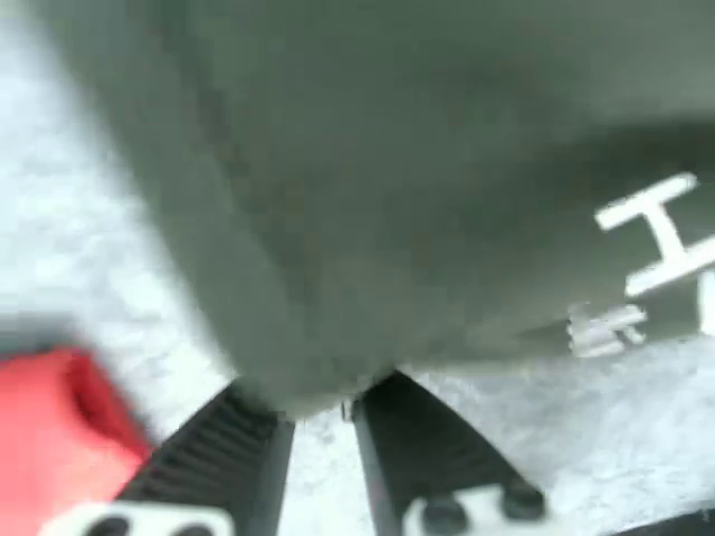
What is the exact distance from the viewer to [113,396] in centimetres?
15.4

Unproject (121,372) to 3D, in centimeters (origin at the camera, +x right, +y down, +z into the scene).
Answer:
(-6.9, 3.3, 15.5)

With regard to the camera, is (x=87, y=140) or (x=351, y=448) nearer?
(x=87, y=140)

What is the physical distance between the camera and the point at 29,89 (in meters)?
0.098

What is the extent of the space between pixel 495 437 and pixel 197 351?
4.57 inches

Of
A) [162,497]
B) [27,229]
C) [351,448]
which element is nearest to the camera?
[162,497]

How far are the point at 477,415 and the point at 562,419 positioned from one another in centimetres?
3.2

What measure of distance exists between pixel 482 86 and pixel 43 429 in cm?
13.5

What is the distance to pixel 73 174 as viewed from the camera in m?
0.111

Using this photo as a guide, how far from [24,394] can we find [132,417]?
0.038 meters

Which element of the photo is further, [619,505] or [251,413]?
[619,505]

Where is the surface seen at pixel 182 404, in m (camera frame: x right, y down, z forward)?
(-0.055, 0.047, 0.170)

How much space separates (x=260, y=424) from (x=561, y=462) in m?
0.160

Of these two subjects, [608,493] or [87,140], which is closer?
[87,140]

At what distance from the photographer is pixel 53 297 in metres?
0.134

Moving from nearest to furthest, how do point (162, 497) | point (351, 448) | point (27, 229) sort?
point (162, 497), point (27, 229), point (351, 448)

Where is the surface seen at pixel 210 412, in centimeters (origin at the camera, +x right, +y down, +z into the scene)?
(-2.8, 3.0, 10.3)

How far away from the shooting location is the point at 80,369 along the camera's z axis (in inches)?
5.51

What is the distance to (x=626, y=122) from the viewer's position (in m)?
0.101

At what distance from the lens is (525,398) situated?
0.559 ft

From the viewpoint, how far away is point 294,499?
0.685 ft

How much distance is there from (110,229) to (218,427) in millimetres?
55

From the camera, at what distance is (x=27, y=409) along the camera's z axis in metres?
0.131
